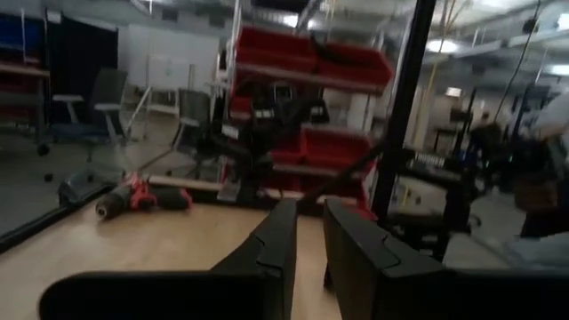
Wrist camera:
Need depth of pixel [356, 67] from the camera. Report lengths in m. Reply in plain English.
Looking through the camera, pixel [356, 67] is about 1.99 meters away.
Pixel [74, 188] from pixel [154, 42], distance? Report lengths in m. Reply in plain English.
From pixel [74, 188] to pixel [154, 42] it is 4.46 meters.
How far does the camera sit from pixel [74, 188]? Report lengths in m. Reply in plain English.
From the viewpoint of this photo, pixel [74, 188] is 0.64 meters away.
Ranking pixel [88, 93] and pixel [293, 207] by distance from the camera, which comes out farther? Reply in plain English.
In this photo, of pixel [88, 93] and pixel [293, 207], the more distant one is pixel [88, 93].
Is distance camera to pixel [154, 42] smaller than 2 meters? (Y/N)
N.
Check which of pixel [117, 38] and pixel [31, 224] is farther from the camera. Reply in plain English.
Between pixel [117, 38] and pixel [31, 224], the greater distance from the camera belongs to pixel [117, 38].
